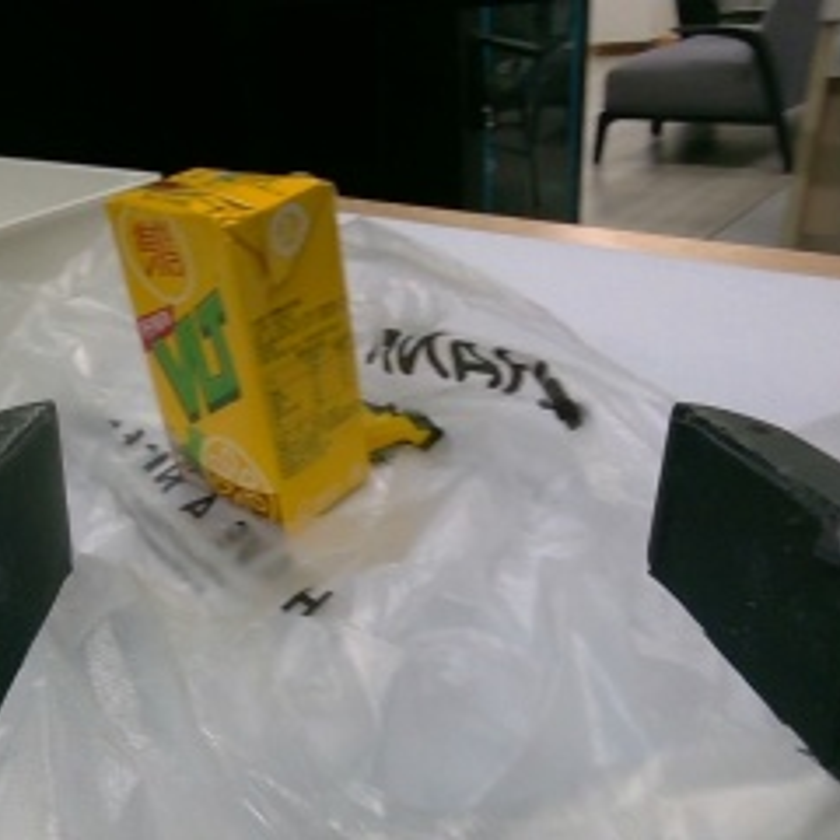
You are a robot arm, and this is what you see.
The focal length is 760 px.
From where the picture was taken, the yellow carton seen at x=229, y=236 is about 20.1 cm away.
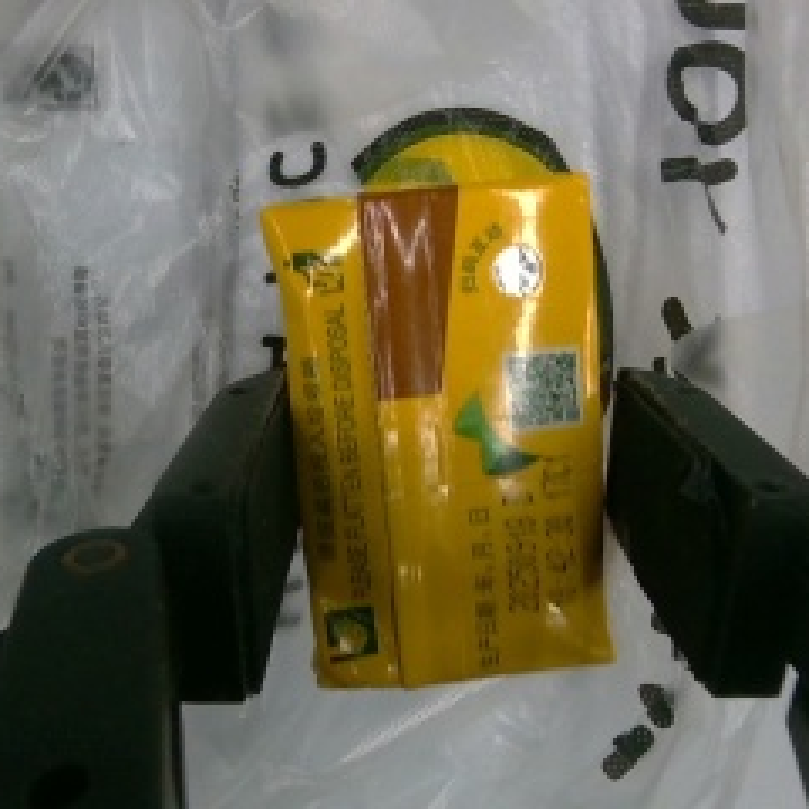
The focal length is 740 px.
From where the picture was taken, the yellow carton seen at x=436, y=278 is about 7.4 cm away.
